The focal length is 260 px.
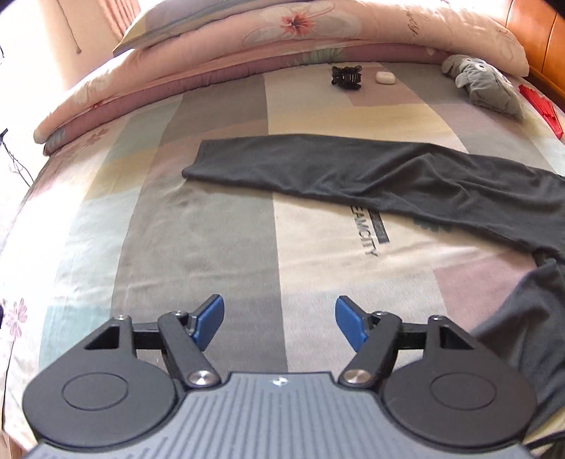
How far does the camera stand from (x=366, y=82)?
1.736 feet

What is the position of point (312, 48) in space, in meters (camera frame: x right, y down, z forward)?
(0.088, -0.514, 0.573)

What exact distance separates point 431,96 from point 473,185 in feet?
0.994

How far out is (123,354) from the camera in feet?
0.210

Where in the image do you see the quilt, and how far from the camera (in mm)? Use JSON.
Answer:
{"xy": [212, 67], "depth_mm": 603}

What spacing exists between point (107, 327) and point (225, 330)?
19.1cm

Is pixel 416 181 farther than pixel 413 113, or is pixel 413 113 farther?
pixel 413 113

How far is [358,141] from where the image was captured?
389mm

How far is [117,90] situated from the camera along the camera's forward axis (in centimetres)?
60.3

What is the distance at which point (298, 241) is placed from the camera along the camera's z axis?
0.307 metres

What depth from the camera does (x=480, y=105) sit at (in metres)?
0.425

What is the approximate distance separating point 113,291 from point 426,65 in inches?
37.06

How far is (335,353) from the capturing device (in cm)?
23.0

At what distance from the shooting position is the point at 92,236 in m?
0.380

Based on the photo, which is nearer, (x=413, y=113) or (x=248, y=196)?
(x=248, y=196)

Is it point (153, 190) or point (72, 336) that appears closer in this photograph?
point (72, 336)

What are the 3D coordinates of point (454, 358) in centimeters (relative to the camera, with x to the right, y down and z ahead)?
(5.3, 3.6, 6.0)

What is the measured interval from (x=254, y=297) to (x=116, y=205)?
1.076ft
